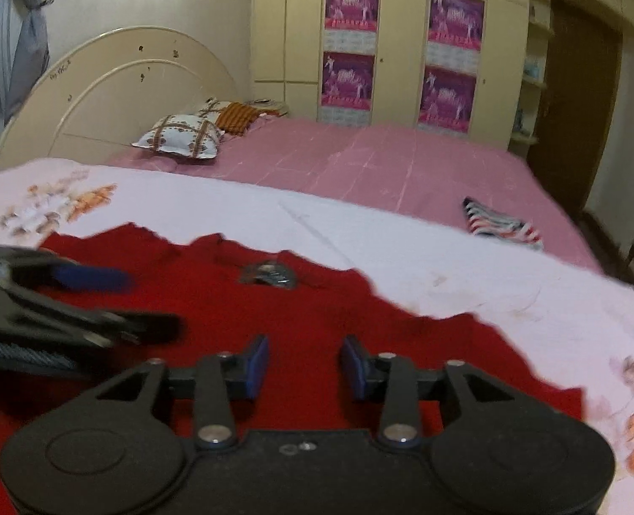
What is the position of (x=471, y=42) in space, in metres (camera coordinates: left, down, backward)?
(-1.082, -1.522, -1.645)

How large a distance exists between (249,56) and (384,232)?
2.459 meters

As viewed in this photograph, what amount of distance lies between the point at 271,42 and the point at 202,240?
96.33 inches

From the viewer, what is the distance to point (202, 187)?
0.347 meters

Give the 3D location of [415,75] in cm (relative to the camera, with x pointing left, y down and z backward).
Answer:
(-70.9, -131.7, -192.6)

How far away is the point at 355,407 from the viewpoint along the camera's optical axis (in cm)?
12.0

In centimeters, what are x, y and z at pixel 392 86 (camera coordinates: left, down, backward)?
(-55.2, -125.2, -202.7)

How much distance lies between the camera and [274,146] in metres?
1.407

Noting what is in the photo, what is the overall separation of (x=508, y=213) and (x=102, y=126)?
164.0 cm

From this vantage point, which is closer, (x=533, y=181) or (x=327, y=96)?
(x=533, y=181)

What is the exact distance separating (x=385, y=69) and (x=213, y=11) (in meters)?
1.261

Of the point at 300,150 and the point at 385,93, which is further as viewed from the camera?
the point at 385,93

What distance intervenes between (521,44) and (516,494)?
2580 millimetres

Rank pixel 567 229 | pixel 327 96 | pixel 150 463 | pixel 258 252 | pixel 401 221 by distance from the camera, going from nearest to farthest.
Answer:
pixel 150 463 < pixel 258 252 < pixel 401 221 < pixel 567 229 < pixel 327 96

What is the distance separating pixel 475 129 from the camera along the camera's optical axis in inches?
79.49

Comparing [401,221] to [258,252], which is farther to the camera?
[401,221]

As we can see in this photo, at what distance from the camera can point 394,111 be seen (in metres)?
2.129

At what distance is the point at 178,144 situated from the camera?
44.96 inches

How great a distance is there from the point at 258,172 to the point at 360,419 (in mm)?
1122

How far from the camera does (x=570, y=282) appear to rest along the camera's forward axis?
237 millimetres

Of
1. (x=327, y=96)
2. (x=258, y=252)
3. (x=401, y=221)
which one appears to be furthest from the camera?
(x=327, y=96)

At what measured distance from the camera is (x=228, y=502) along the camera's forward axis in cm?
3.8

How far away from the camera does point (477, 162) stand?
1.248 m
